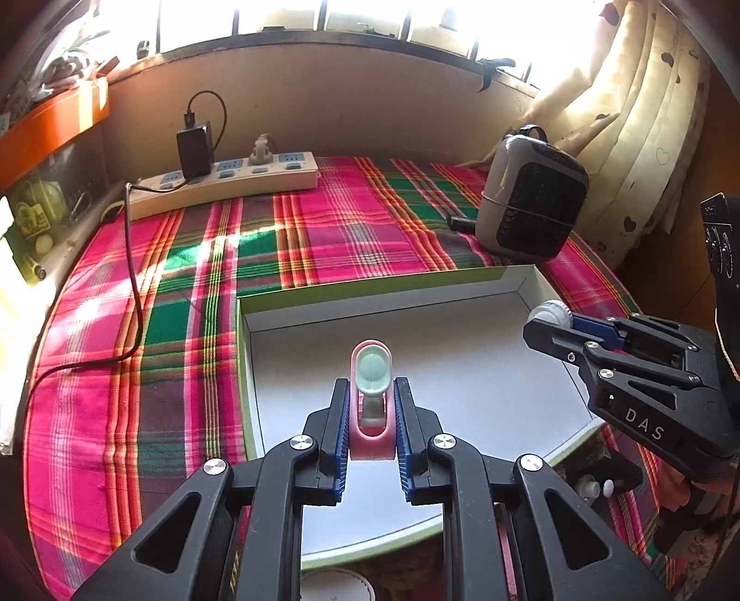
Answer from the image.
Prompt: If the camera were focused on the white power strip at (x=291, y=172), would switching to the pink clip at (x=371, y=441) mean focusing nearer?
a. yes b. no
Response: a. yes

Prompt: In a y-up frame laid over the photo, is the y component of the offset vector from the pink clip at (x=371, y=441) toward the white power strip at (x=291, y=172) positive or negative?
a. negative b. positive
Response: b. positive

